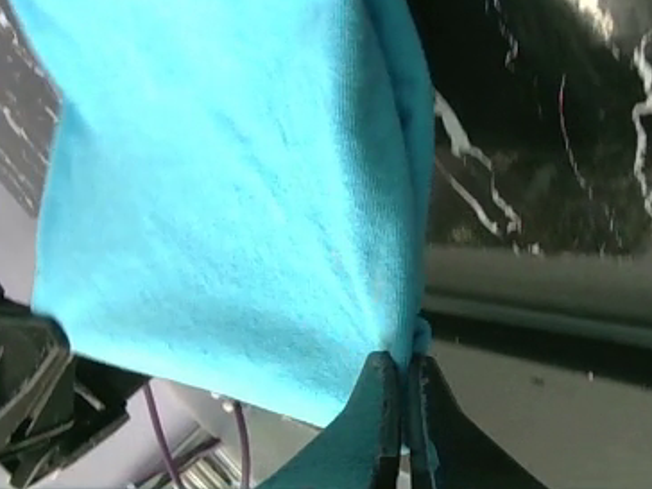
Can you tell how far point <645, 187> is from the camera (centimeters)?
13.6
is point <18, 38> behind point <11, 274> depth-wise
no
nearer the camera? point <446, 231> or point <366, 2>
point <366, 2>
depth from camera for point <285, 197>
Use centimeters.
18.9
